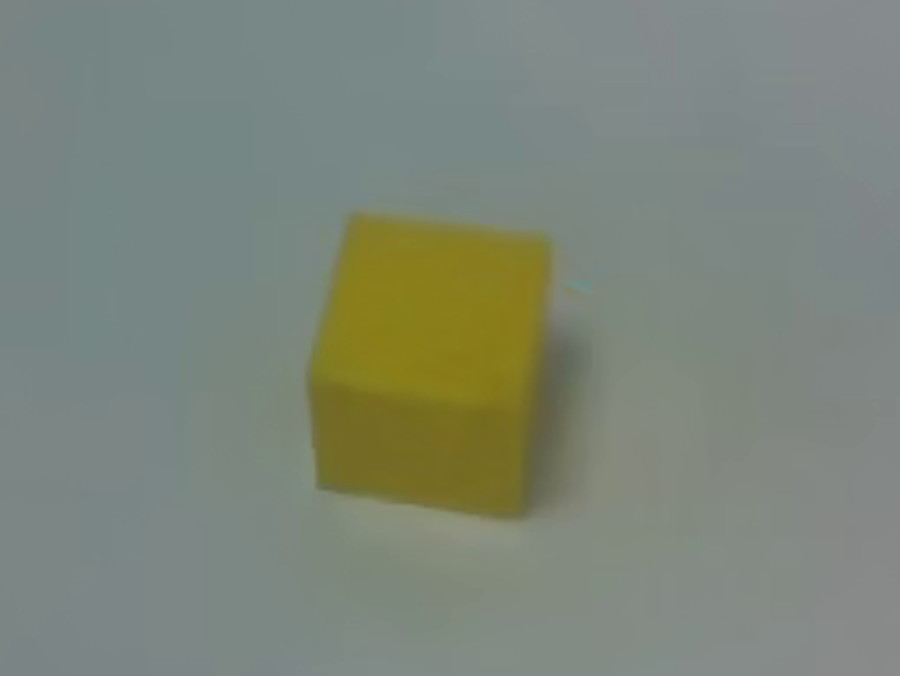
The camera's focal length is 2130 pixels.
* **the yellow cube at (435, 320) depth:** 15.4 inches.
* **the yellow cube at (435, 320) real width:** 1.6 inches.
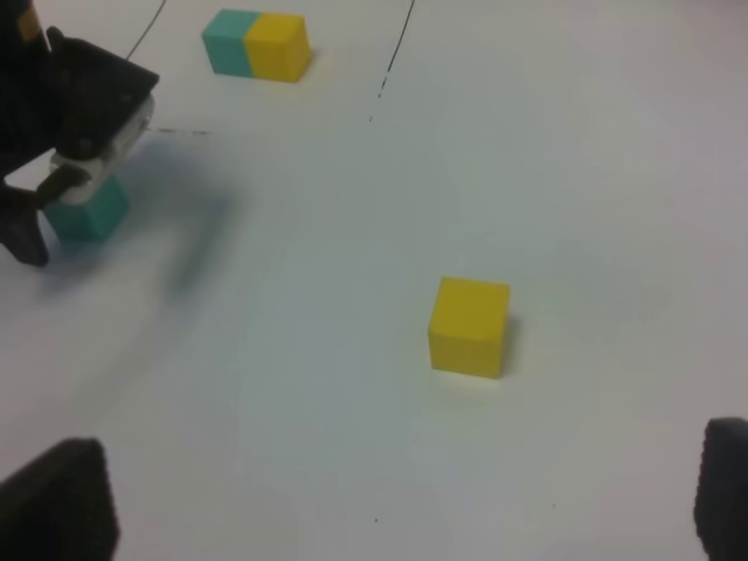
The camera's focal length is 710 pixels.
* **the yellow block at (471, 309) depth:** 15.4 inches.
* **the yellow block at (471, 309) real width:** 1.6 inches.
